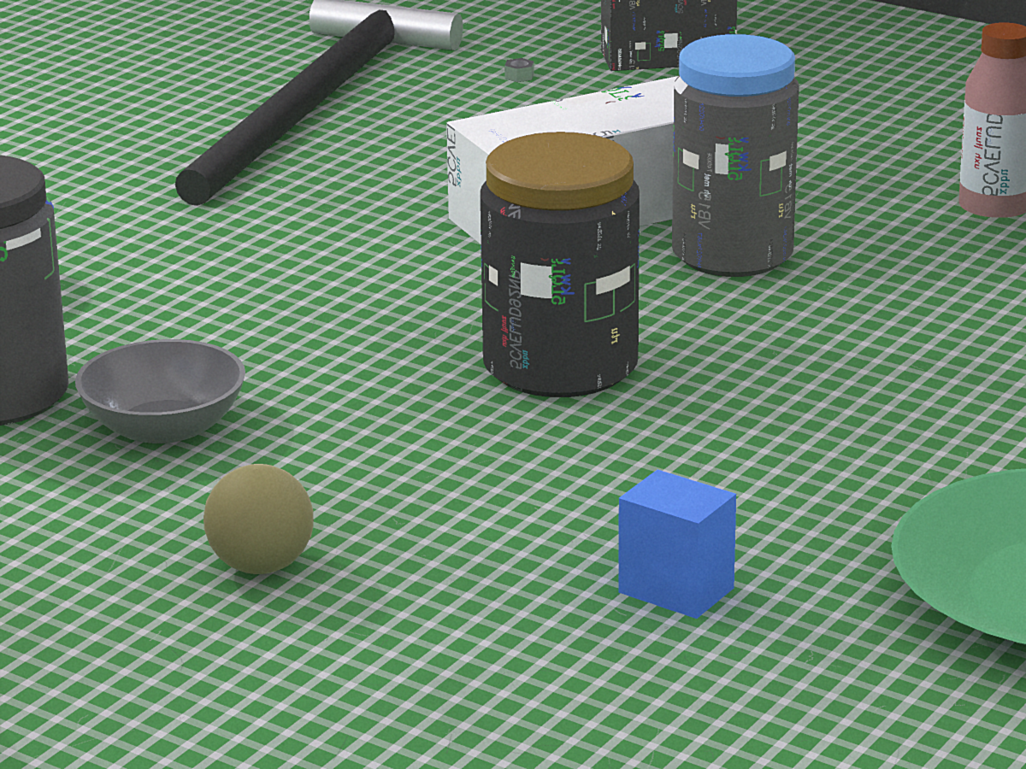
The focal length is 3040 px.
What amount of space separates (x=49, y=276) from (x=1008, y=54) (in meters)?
0.617

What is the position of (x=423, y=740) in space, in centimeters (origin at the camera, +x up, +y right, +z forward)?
(-16.3, -4.1, 139.7)

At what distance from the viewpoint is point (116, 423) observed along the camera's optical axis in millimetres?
1637

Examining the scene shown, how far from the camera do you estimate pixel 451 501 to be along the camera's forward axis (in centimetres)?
160.0

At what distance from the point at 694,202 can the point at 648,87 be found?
145mm

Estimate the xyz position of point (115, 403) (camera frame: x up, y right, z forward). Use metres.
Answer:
(-0.011, -0.220, 1.687)

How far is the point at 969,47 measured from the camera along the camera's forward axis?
7.199 feet

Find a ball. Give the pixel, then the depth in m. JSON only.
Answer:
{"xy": [258, 519], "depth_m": 1.501}

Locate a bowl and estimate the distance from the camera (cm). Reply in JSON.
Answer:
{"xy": [161, 388], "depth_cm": 170.3}

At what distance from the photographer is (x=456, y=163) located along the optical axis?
189.8 centimetres

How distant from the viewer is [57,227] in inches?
75.77

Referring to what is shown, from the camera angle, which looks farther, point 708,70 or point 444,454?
point 708,70

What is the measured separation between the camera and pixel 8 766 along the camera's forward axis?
1383mm

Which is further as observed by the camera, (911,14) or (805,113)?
(911,14)

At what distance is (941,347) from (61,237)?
55.7 centimetres

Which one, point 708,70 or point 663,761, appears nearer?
point 663,761

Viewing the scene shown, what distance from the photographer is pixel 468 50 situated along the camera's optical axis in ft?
7.218

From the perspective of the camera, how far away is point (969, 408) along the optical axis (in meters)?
1.687

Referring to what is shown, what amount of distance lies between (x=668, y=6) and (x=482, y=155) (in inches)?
13.16
